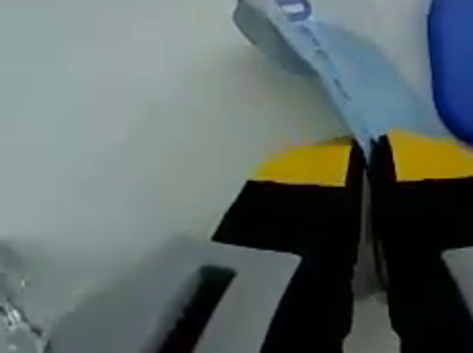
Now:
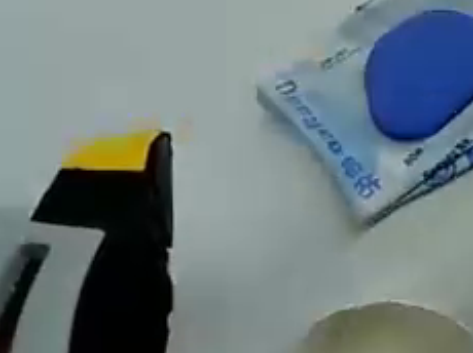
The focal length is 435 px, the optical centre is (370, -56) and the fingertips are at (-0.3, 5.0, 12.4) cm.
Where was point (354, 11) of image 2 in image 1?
out of view
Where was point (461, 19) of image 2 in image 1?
out of view
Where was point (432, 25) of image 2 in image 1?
out of view
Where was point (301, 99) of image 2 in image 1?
[317, 36]
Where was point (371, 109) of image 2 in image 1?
[434, 80]
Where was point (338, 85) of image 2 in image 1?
[382, 23]
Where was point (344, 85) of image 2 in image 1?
[393, 25]
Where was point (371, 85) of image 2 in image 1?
[438, 35]
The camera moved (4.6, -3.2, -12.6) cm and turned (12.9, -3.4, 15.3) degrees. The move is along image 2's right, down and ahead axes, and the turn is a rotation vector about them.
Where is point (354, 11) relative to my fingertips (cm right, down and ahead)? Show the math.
Same point in image 1: out of view, so can't triangulate
Depth: about 30.2 cm
Right of the camera = (x - centre x) * depth / focal length = (354 - 370) * 30.2 / 435 = -1.1 cm
Down from the camera = (y - centre y) * depth / focal length = (11 - (-56)) * 30.2 / 435 = 4.7 cm
From the fingertips = (right, down, depth) - fingertips = (-1.1, 4.7, 30.2) - (-0.3, 5.0, 12.4) = (-0.8, -0.3, 17.8) cm
Between the fingers? no
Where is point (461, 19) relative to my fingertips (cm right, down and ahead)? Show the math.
Same point in image 1: out of view, so can't triangulate
Depth: about 30.2 cm
Right of the camera: about 6.5 cm
Down from the camera: about 5.4 cm
From the fingertips = (right, down, depth) - fingertips = (6.5, 5.4, 30.2) - (-0.3, 5.0, 12.4) = (6.8, 0.4, 17.8) cm
Between the fingers? no
